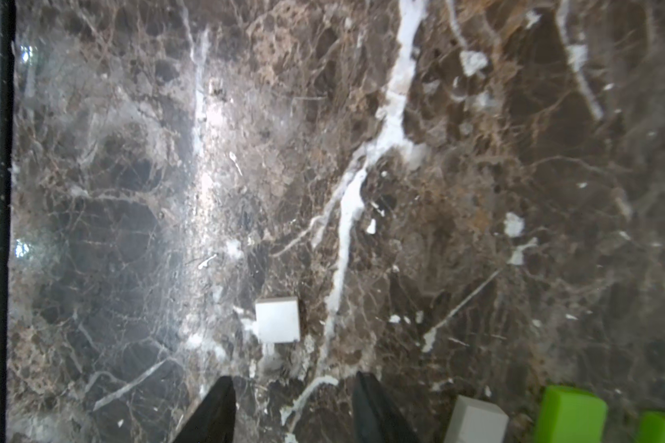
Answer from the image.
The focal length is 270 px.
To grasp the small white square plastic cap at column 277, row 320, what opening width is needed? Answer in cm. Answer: about 1.7 cm
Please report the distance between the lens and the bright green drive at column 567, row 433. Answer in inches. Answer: about 4.3 in
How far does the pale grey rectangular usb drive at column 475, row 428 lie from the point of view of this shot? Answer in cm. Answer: about 11.2 cm
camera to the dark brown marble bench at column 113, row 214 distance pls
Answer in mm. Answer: about 119 mm
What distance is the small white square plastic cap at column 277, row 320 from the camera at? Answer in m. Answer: about 0.111 m
